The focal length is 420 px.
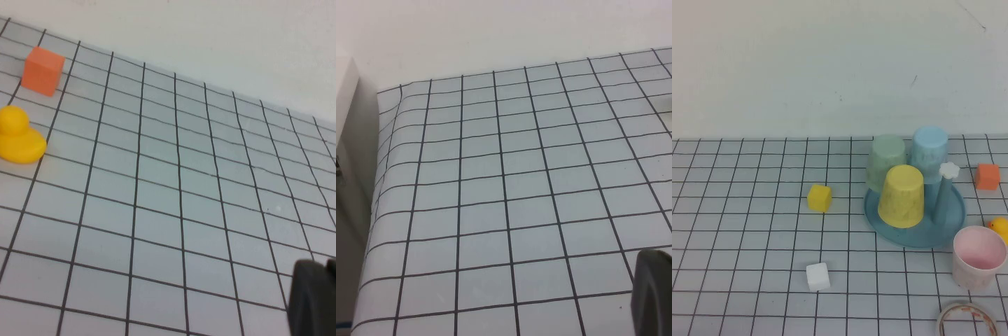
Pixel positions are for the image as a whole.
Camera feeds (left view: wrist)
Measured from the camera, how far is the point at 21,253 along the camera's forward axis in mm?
315

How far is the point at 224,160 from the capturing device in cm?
51.5

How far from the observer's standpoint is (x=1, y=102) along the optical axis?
1.406 ft

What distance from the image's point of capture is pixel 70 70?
1.719ft

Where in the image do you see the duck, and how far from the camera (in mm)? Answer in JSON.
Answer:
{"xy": [16, 137], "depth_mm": 371}

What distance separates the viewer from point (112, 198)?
1.291ft

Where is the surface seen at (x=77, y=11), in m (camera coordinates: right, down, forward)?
(-0.119, -0.206, 0.558)

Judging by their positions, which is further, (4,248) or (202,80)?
(202,80)

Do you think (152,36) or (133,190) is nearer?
(133,190)

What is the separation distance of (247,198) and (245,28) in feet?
0.836

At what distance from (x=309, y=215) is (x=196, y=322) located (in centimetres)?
22.8

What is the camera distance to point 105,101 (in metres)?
0.506

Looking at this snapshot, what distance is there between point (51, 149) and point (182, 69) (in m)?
0.285

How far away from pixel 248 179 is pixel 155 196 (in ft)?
0.455

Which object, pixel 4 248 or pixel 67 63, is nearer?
pixel 4 248

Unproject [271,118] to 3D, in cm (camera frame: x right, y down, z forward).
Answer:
(15.6, -7.6, 64.8)

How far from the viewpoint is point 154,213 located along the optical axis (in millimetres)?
402

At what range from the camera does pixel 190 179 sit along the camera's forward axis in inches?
18.18
